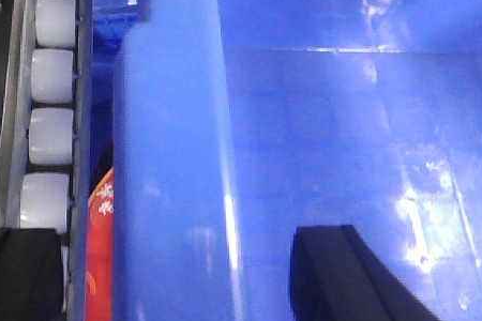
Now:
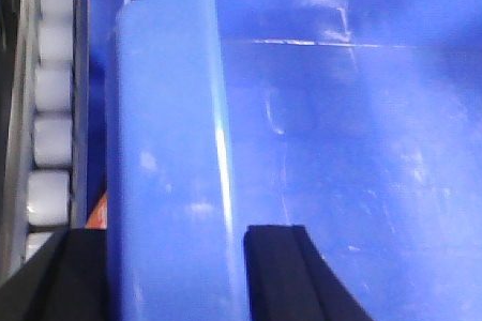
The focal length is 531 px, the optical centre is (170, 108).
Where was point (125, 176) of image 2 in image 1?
moved
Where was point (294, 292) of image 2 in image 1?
on the gripper
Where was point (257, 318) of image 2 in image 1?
on the gripper
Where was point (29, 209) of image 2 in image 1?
[20, 220]
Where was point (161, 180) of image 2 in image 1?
moved
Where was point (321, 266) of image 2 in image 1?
on the gripper
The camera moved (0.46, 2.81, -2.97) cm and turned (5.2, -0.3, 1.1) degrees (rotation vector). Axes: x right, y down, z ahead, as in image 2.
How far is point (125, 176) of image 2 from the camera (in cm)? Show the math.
Match in image 1: it moved, so can't triangulate
Depth by eye ≈ 8.7 cm
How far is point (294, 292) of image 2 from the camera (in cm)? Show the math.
Match in image 1: it moves with the camera, so can't triangulate
Depth by eye ≈ 8.4 cm
